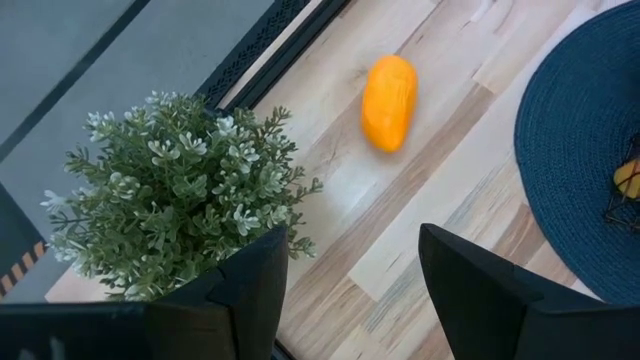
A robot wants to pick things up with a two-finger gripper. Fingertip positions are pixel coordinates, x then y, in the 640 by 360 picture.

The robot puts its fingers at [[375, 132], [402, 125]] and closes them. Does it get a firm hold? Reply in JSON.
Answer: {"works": false, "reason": "too_narrow"}

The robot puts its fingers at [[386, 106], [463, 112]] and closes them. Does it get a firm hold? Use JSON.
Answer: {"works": false, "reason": "finger_hits_object"}

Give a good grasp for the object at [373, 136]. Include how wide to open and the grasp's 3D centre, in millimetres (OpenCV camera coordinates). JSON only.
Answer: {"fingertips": [[355, 103], [422, 113]], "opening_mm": 78, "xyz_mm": [75, -86, 373]}

